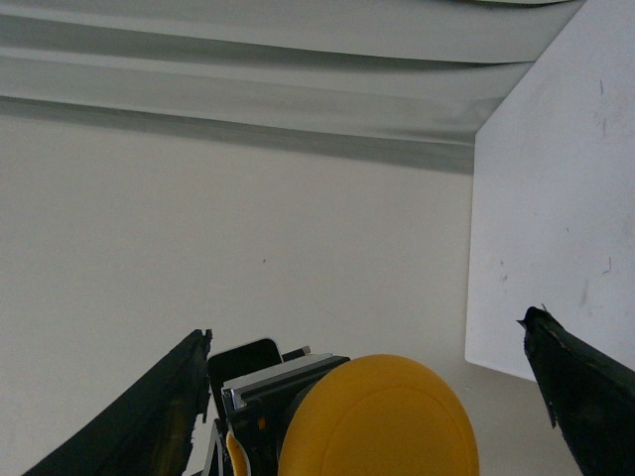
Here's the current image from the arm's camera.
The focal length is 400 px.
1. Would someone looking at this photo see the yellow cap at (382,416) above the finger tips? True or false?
false
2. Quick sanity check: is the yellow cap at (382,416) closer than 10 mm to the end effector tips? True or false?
false
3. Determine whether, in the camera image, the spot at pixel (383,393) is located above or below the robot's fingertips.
below
